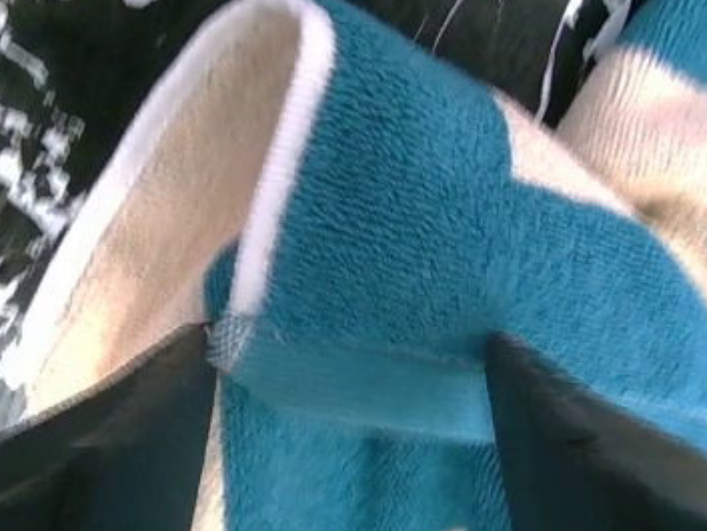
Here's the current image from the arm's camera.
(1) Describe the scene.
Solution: A teal and cream terry cloth with a white edge lies bunched and folded over on a dark surface with white markings. Two dark, blurry gripper fingers reach in from the bottom corners, close to the cloth's hemmed edge. More teal and cream fabric is visible at the upper right.
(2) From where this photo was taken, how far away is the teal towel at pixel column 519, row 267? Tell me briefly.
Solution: 14.3 cm from the camera.
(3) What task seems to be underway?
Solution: The gripper seems to be handling a piece of cloth, perhaps to fold or spread it.
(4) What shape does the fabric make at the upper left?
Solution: A curved, open fold like an arch
